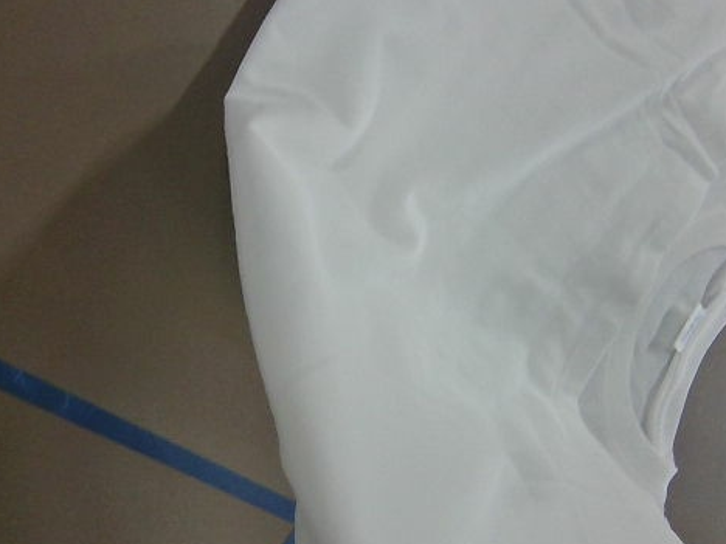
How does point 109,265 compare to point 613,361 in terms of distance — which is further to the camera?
point 613,361

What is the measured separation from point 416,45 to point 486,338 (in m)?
0.14

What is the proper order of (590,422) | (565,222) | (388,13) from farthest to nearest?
(590,422) > (565,222) > (388,13)

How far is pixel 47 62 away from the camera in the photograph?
0.784 feet

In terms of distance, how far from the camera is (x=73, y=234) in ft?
0.85

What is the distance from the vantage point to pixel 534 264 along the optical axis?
0.37m

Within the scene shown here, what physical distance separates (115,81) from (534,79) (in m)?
0.19

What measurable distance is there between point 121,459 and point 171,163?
0.411ft

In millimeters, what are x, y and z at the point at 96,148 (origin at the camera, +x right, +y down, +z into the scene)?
(-95, -44, 253)

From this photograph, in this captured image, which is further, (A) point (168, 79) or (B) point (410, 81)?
(B) point (410, 81)

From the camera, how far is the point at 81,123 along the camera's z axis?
0.815ft

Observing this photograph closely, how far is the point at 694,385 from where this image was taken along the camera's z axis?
47.8 cm

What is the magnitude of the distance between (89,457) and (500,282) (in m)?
0.20

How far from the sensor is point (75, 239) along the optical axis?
0.26m

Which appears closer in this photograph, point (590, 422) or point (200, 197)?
point (200, 197)

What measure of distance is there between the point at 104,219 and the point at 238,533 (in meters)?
0.16

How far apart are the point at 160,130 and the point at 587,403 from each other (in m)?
0.28

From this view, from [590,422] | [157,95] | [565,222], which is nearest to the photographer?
[157,95]

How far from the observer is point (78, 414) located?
279 mm

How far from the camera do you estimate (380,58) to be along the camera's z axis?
0.932 ft

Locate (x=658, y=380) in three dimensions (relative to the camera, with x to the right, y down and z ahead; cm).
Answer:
(17.9, 6.6, 45.1)

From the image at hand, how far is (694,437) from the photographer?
19.61 inches

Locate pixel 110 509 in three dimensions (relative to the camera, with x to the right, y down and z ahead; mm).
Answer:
(-106, 100, 298)
